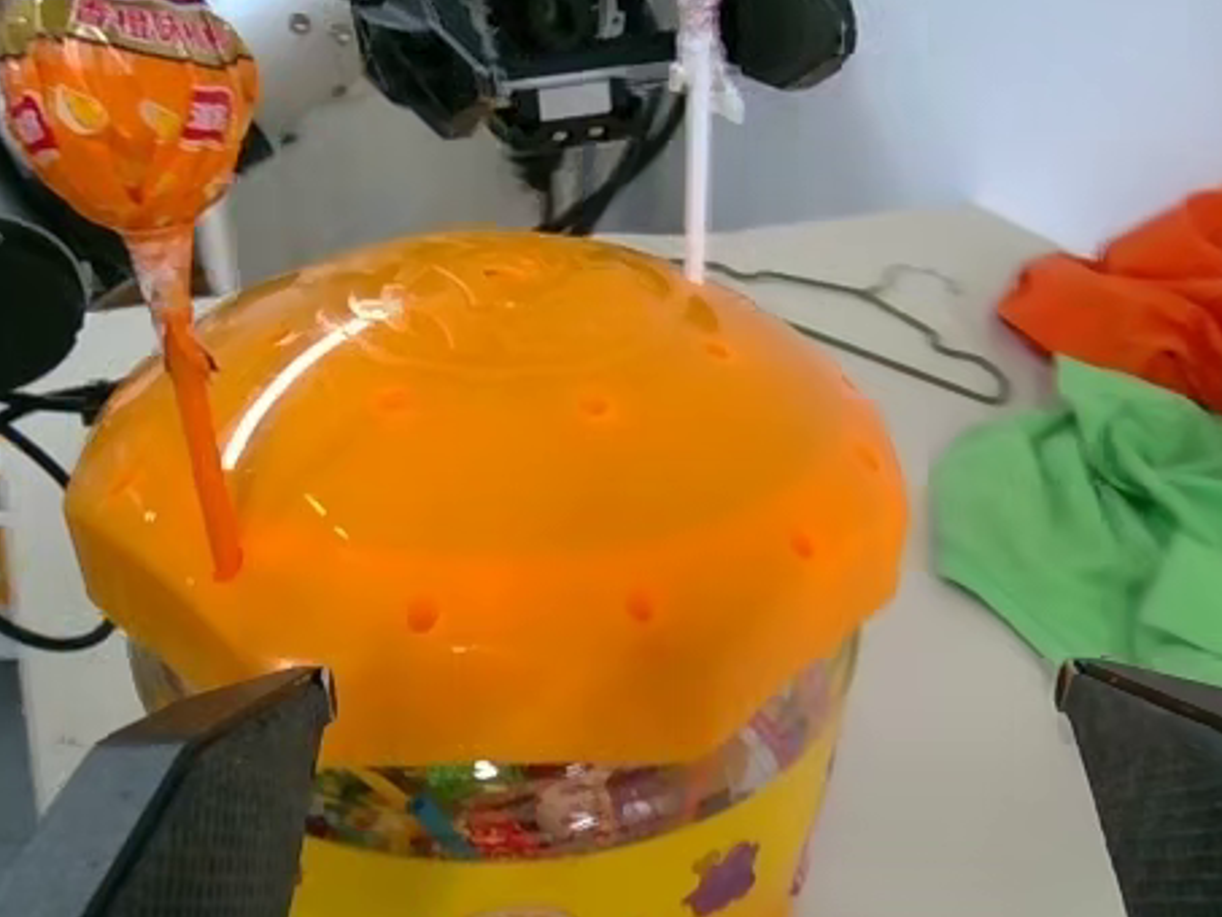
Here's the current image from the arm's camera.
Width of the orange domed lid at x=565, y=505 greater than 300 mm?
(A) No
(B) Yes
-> (A) No
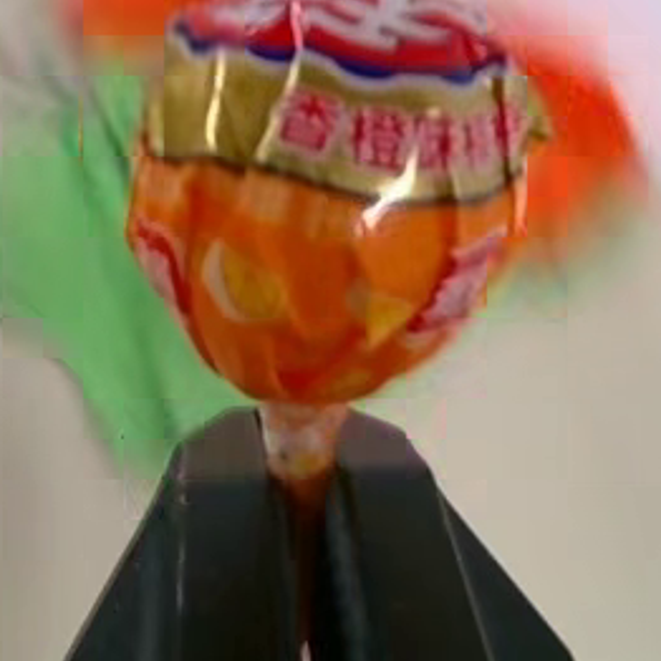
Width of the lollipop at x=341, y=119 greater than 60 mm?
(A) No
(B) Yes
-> (A) No
